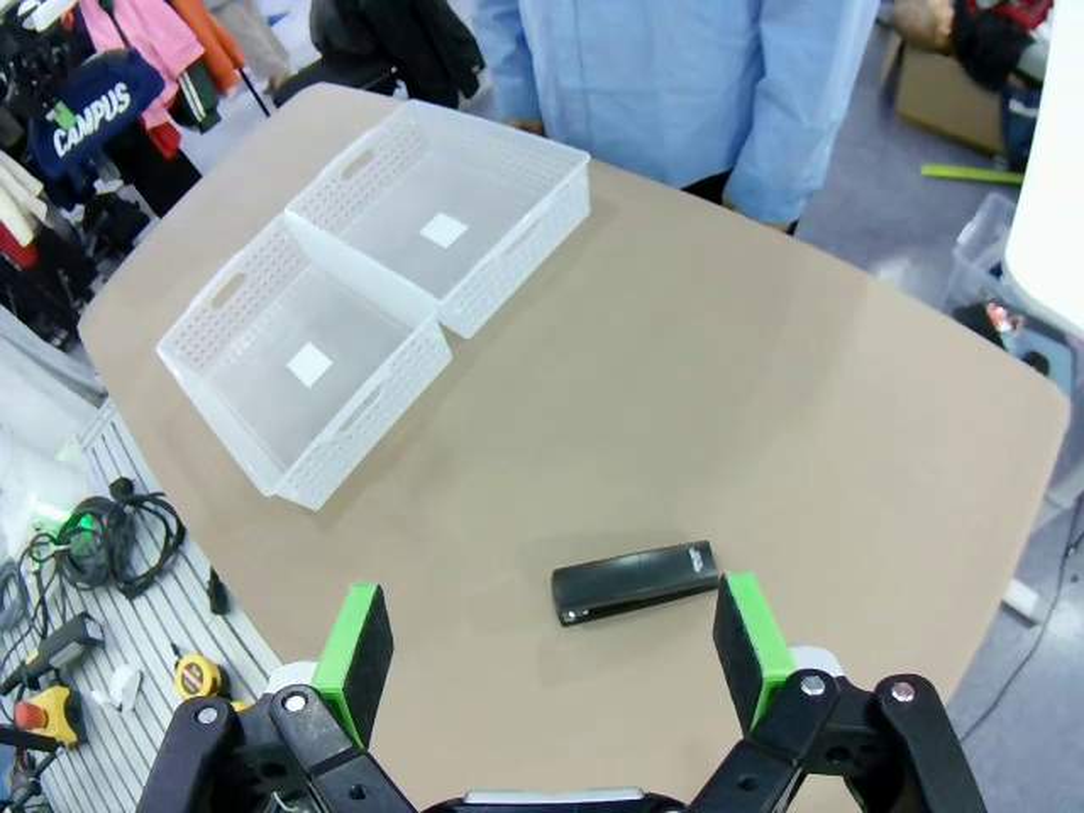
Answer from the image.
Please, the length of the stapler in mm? 114
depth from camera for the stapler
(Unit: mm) 402
